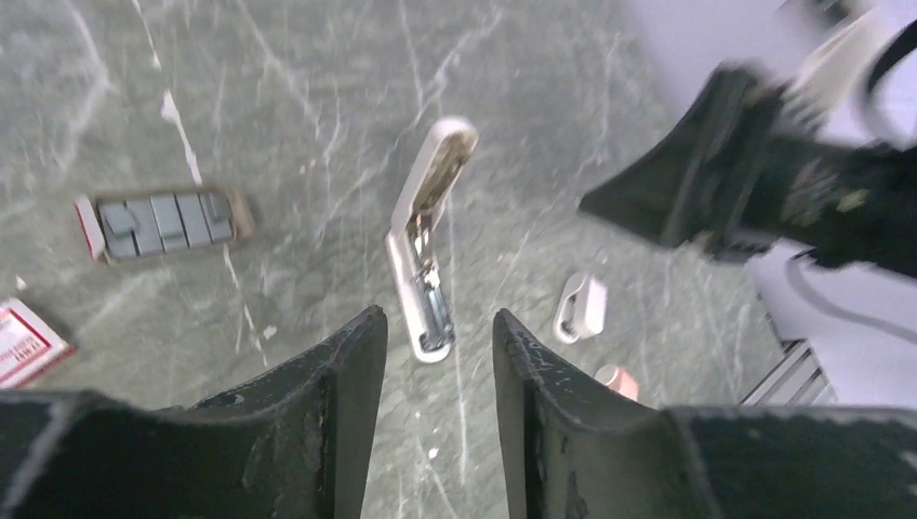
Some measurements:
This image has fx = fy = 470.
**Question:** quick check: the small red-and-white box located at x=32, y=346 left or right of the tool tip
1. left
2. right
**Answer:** 1

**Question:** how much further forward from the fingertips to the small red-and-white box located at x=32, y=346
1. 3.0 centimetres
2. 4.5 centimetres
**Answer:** 1

